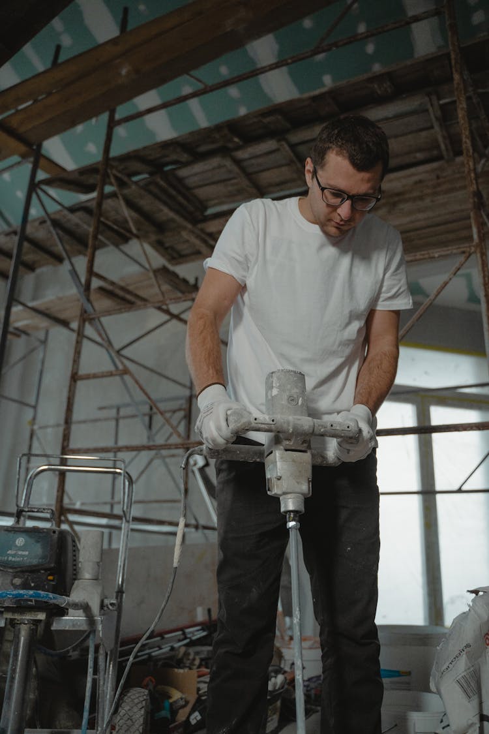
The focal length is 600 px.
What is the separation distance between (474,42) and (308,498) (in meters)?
3.23

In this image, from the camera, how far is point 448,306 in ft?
24.5

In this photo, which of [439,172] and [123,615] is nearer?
[123,615]

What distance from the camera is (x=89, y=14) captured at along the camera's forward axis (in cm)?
481

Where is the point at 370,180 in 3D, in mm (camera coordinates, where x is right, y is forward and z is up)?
(316, 1505, 470)

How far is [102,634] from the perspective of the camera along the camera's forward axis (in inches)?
74.7

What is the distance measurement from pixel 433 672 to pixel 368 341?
1.00 meters

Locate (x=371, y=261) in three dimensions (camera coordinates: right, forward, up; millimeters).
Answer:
(358, 1680, 295)

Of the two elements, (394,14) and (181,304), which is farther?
(181,304)

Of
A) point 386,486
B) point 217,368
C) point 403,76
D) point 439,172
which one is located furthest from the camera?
point 386,486

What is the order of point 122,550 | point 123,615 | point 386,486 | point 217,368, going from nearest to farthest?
point 217,368, point 122,550, point 123,615, point 386,486

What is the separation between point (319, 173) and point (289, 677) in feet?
8.25

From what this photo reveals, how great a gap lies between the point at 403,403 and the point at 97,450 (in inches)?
180

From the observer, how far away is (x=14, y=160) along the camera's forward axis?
6.44 meters

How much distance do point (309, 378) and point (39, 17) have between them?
212 centimetres

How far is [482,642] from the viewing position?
1708 mm

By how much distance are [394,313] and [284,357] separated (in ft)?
1.29

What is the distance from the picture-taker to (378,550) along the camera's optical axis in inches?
58.0

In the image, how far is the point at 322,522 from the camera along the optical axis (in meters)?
1.47

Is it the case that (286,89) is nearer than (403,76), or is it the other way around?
(403,76)

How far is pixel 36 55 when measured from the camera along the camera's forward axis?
5.17 metres

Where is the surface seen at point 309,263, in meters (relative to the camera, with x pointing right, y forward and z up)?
(0.17, 1.58, 0.27)

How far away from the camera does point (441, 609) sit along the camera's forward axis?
21.7 ft
